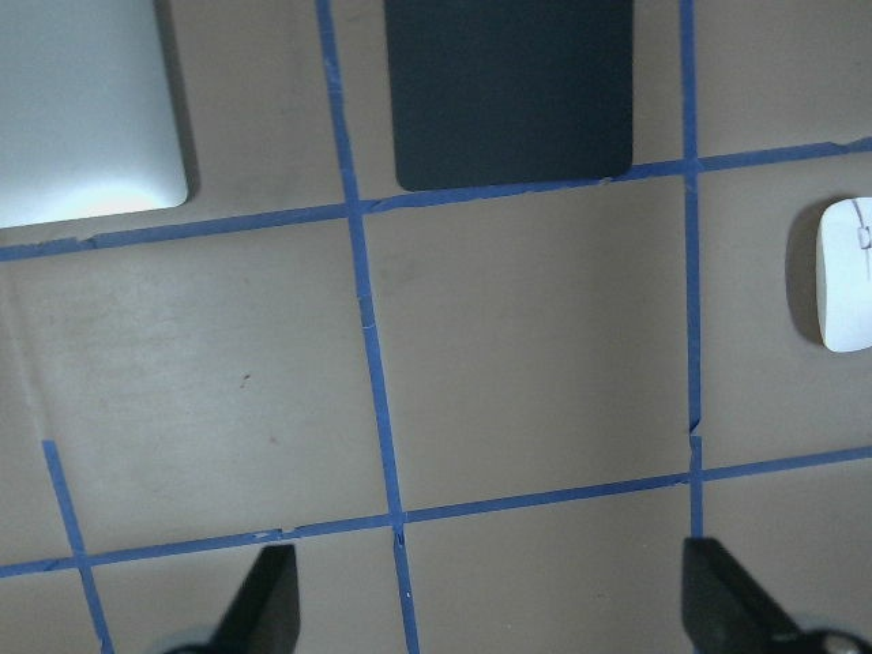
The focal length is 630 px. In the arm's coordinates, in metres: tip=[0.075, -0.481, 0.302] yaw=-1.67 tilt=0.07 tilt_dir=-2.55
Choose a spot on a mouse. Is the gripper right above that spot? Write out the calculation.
Mouse: pixel (846, 221)
Spot straight below the gripper: (436, 337)
Gap right in the picture ≈ 0.288 m
Gap up in the picture ≈ 0.077 m
Picture right, in the arm's axes = (cos(yaw), sin(yaw)) = (cos(-1.67), sin(-1.67)) = (-0.099, -0.995)
Picture up, in the arm's axes = (-sin(yaw), cos(yaw)) = (0.995, -0.099)
Move = gap right × picture right + gap up × picture up = 0.288 × (-0.099, -0.995) + 0.077 × (0.995, -0.099) = (0.048, -0.294) m
Goal = tip + move = (0.075, -0.481) + (0.048, -0.294) = (0.123, -0.775) m
Distance to move = √(0.048² + (-0.294)²) = 0.298 m
Lined up (within 0.02 m)? 0.298 ≥ 0.02, so no
